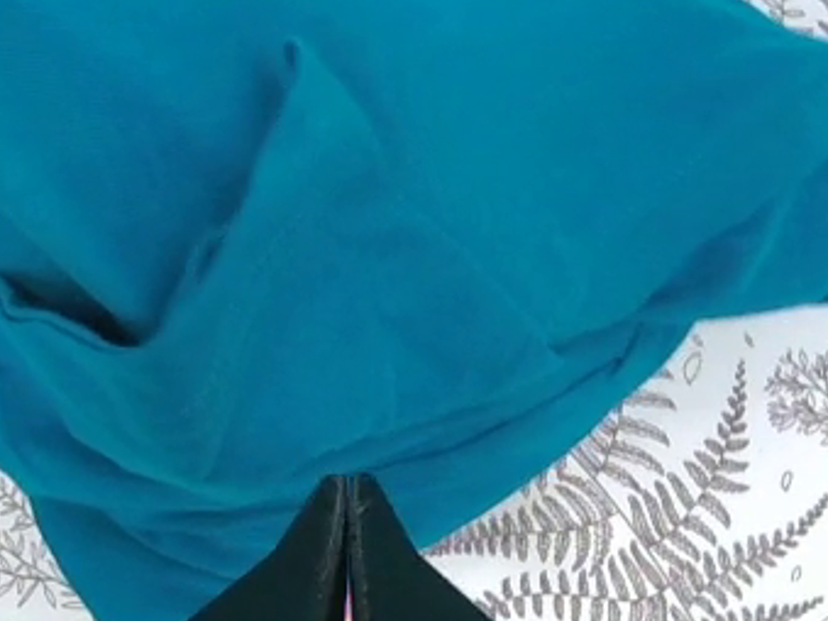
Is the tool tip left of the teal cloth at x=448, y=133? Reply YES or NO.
YES
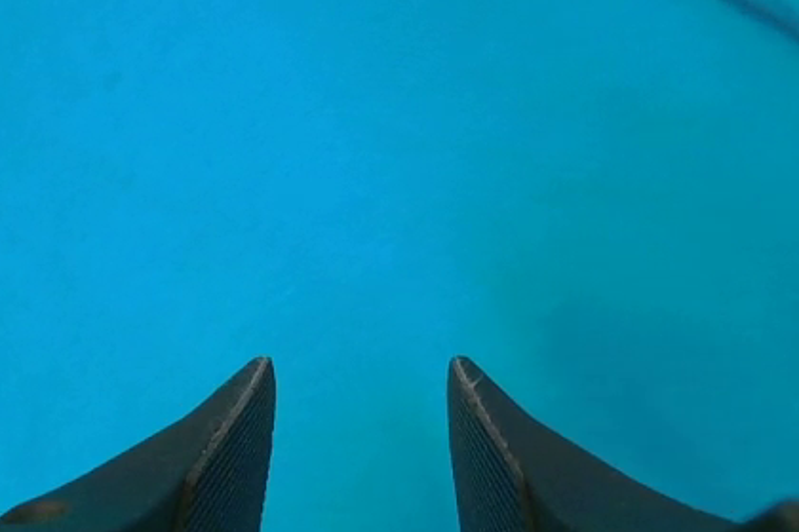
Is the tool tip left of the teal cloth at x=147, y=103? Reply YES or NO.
NO
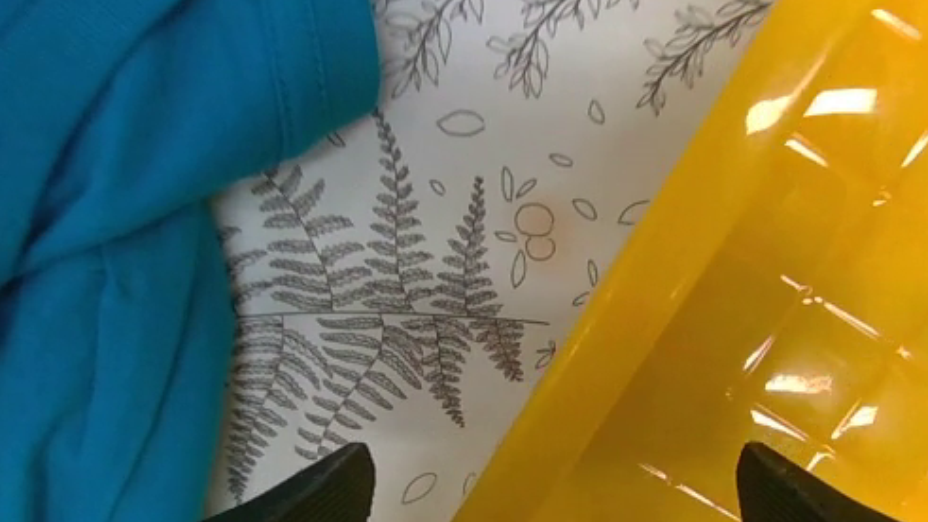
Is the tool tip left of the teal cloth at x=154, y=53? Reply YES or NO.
NO
